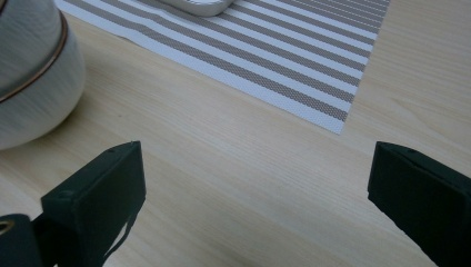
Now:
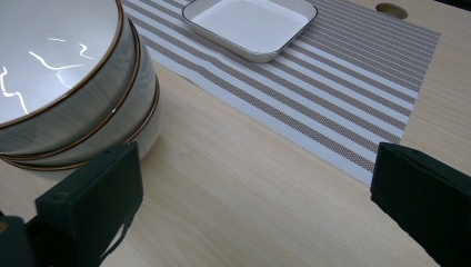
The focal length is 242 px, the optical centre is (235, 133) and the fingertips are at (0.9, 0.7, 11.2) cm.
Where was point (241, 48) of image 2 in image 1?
[184, 1]
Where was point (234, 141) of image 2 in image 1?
[179, 97]
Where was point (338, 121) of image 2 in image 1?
[293, 68]
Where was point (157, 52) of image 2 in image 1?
[92, 14]
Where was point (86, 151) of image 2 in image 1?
out of view
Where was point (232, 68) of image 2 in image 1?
[177, 24]
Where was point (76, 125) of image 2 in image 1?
out of view
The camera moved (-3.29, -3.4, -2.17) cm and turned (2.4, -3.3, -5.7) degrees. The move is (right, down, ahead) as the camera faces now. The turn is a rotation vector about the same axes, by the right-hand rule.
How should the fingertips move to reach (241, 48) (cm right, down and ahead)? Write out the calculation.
In image 1: (184, 1)
Lens distortion: small
Corrected for the turn = (184, 1) rotated by (-2.4, 3.3, 5.7) degrees = (212, 11)
Disparity in y = 11 - 48 = -37 px
Pixels from centre = 11 - 133 = -122 px
Depth = (focal length * move down - pixels from centre * move ahead) / disparity = (242 * (-3.4) - (-122) * (-2.17)) / (-37) = (-822.8 - 264.74) / (-37) = -1087.54 / (-37) = 29.4 cm
Right of the camera = (x - centre x) * depth / focal length = (241 - 235) * 29.4 / 242 = 0.7 cm
Down from the camera = (y - centre y) * depth / focal length = (48 - 133) * 29.4 / 242 = -10.3 cm
From the fingertips = (right, down, depth) - fingertips = (0.7, -10.3, 29.4) - (0.9, 0.7, 11.2) = (-0.2, -11.0, 18.2) cm
Between the fingers? no
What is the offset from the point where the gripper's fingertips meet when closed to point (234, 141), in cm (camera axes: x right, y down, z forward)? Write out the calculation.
In image 1: (179, 97)
Lens distortion: small
Corrected for the turn = (179, 97) rotated by (-2.4, 3.3, 5.7) degrees = (197, 103)
Disparity in y = 103 - 141 = -38 px
Pixels from centre = 103 - 133 = -30 px
Depth = (focal length * move down - pixels from centre * move ahead) / disparity = (242 * (-3.4) - (-30) * (-2.17)) / (-38) = (-822.8 - 65.1) / (-38) = -887.9 / (-38) = 23.4 cm
Right of the camera = (x - centre x) * depth / focal length = (234 - 235) * 23.4 / 242 = -0.1 cm
Down from the camera = (y - centre y) * depth / focal length = (141 - 133) * 23.4 / 242 = 0.8 cm
From the fingertips = (right, down, depth) - fingertips = (-0.1, 0.8, 23.4) - (0.9, 0.7, 11.2) = (-1.0, 0.1, 12.2) cm
Between the fingers? no
